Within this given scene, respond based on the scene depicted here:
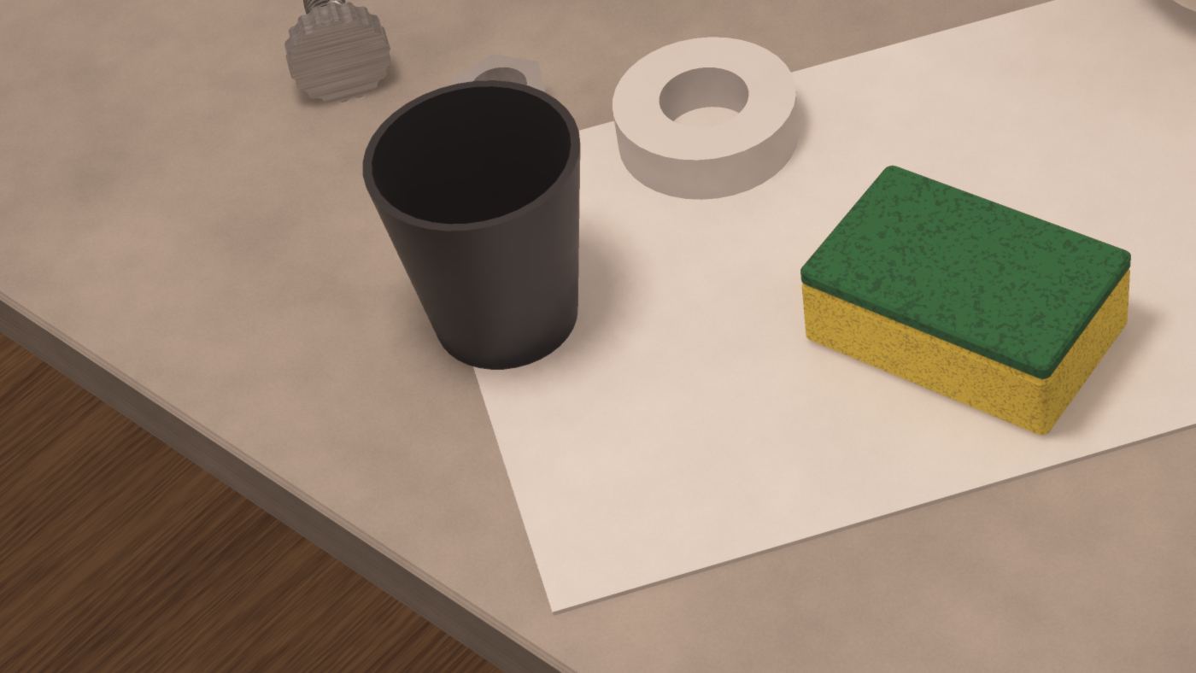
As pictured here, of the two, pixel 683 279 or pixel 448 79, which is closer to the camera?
pixel 683 279

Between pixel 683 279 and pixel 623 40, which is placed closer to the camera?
pixel 683 279

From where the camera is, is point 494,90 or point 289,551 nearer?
point 494,90

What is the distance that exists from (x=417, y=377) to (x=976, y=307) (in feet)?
0.62

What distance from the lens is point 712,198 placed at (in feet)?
2.75

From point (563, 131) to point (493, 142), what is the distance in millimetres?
35

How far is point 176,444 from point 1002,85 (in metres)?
0.32

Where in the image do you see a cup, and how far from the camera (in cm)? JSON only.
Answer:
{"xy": [479, 175], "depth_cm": 79.9}

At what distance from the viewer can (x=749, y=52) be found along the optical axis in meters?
0.86

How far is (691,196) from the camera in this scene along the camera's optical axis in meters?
0.84

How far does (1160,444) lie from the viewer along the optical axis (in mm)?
740

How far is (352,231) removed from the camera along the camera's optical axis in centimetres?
85.1

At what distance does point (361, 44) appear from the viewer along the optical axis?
2.899ft

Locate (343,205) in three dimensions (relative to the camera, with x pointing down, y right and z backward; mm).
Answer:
(-47, -92, -861)

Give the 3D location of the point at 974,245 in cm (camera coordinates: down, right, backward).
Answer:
(-2.9, 12.0, -76.0)

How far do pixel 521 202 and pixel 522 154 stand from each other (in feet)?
0.07

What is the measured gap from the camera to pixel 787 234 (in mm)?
821

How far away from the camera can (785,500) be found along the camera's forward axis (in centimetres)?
74.1

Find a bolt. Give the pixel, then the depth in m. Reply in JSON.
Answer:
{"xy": [337, 50], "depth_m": 0.883}
